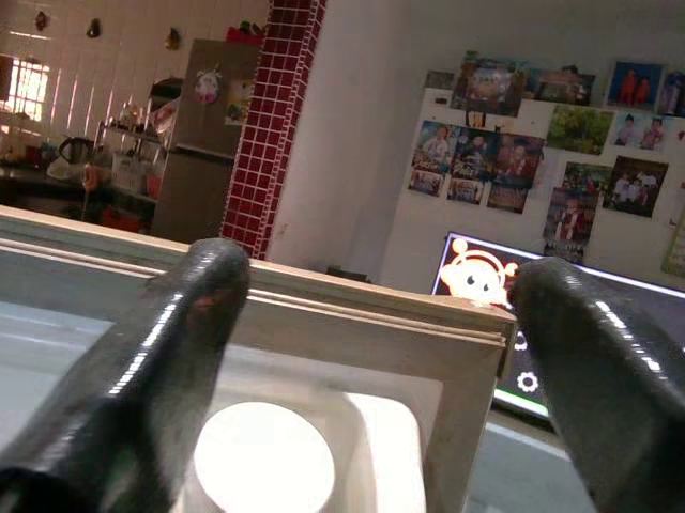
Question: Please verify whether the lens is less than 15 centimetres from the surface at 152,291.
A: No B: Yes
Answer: B

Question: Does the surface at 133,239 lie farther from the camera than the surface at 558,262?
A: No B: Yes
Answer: B

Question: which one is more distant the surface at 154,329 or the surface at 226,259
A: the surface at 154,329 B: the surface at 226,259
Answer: B

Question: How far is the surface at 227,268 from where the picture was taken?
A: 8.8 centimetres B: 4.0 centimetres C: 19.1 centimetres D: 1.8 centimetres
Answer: A

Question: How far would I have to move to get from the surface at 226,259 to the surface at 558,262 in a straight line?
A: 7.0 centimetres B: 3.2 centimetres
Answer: A

